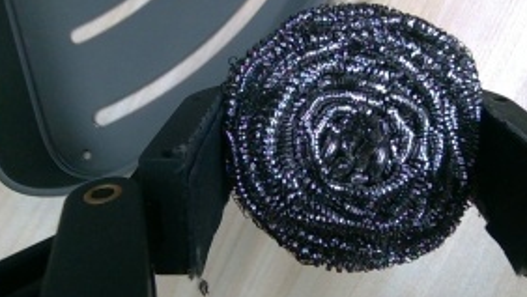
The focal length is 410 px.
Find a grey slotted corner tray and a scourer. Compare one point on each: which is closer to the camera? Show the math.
Grey slotted corner tray: at (51, 77), depth ≈ 18.7 cm
Scourer: at (354, 90), depth ≈ 8.3 cm
Comparison: 8.3 < 18.7
Closer to the camera: scourer
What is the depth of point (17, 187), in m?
0.14
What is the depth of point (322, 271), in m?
0.18
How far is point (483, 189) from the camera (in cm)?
8.9
